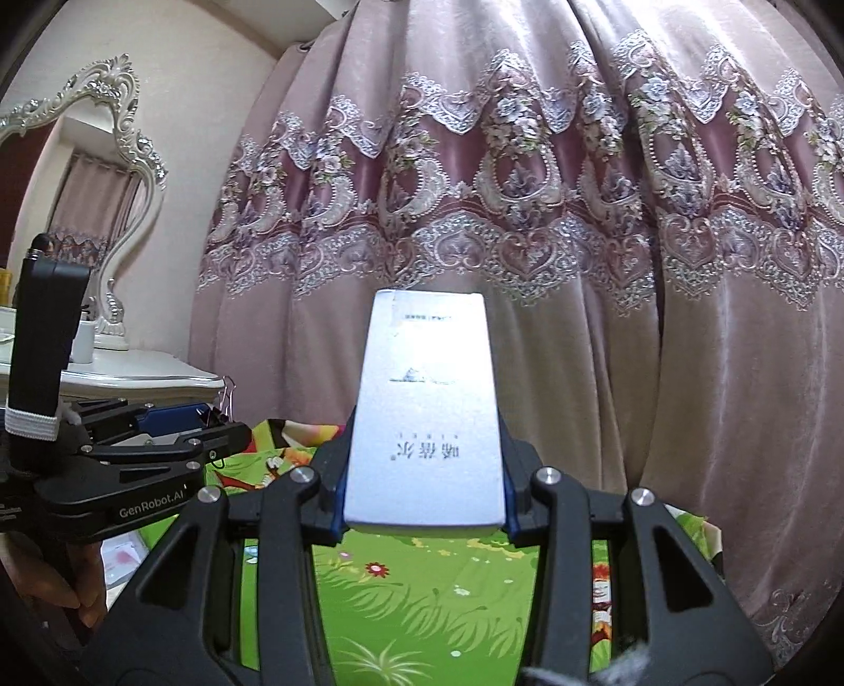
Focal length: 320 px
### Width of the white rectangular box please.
about 0.041 m

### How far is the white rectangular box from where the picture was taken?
about 0.089 m

